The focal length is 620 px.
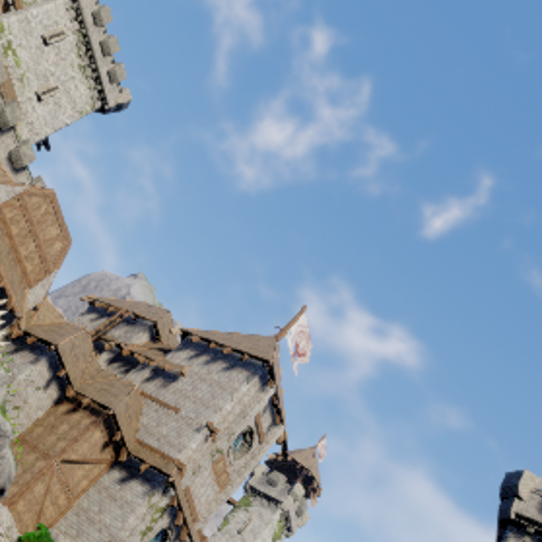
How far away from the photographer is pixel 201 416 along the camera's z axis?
33.5 meters

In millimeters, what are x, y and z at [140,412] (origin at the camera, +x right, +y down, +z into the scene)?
(-7463, 7892, 34049)

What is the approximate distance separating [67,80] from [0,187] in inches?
1135

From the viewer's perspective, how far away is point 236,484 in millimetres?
35179

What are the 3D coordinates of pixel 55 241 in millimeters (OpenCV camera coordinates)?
(-10591, -1421, 28745)

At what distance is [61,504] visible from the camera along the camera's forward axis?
93.6 ft

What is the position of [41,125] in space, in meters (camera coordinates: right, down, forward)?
(-19.44, -12.30, 49.32)

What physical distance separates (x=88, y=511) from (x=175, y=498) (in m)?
4.31

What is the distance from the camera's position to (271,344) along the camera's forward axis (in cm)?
4033

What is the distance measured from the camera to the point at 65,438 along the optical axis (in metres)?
28.8

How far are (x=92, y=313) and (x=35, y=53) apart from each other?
22232 mm

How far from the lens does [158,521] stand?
30048 mm

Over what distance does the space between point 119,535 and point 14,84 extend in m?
35.3

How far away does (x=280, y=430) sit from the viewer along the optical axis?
126 ft

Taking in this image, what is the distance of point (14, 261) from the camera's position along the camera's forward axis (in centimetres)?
2673

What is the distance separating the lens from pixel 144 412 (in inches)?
1345
